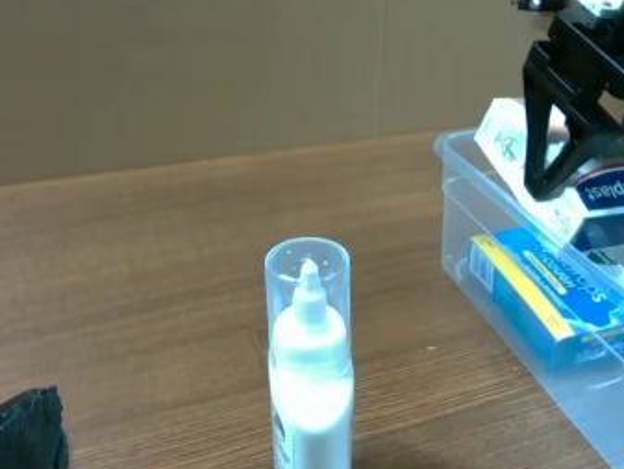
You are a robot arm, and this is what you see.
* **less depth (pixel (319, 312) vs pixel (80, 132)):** Pixel (319, 312)
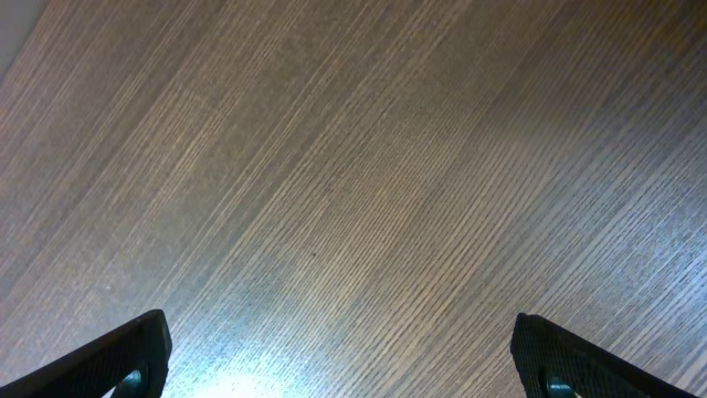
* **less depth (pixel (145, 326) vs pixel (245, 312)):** Pixel (145, 326)
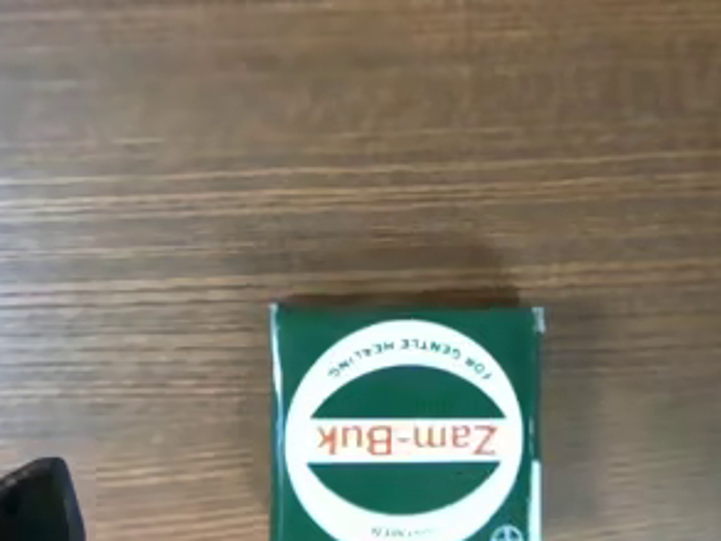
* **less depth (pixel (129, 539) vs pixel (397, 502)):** Pixel (397, 502)
